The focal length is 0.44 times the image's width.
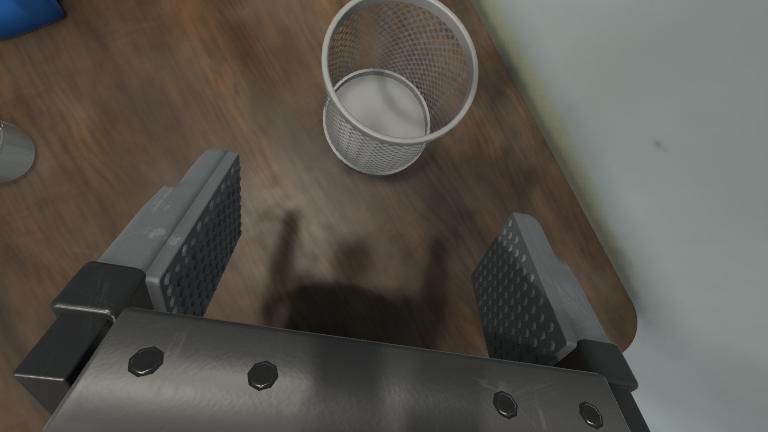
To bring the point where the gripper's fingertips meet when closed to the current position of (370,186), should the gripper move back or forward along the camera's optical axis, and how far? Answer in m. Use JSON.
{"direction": "forward", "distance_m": 0.139}

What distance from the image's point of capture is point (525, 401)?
0.065 m

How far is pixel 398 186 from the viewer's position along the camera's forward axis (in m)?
0.274

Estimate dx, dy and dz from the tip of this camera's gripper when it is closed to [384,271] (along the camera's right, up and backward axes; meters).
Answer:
(0.005, -0.040, -0.137)

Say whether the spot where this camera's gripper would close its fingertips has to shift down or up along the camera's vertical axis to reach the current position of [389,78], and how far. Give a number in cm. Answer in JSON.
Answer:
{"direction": "up", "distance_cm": 11.1}

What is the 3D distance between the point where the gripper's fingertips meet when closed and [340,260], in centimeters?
13.8

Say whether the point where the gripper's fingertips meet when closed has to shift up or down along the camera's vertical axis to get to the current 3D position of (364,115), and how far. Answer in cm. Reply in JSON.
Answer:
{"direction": "up", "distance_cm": 8.0}

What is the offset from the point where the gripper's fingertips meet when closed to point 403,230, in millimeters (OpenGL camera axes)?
(20, -9, -141)

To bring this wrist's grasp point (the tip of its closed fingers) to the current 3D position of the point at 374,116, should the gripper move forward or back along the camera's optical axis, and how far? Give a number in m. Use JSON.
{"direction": "forward", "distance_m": 0.140}

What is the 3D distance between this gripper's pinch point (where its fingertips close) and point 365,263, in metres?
0.139

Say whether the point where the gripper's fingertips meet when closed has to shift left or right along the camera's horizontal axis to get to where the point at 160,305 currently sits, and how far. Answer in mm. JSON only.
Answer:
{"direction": "left", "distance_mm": 45}

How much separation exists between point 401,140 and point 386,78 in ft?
0.402

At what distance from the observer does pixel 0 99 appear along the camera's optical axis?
0.233 meters

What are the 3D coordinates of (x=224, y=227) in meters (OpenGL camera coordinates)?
(-0.051, -0.004, -0.111)

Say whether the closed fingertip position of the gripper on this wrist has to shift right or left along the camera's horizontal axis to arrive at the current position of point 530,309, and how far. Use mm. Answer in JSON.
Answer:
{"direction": "right", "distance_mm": 48}

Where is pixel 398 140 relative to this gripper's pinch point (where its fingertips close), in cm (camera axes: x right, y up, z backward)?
(1.2, 4.0, -4.4)

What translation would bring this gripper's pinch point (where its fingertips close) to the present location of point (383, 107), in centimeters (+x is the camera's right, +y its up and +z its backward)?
(0.4, 8.7, -14.2)

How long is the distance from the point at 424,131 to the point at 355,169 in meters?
0.065

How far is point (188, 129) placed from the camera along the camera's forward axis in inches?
9.90
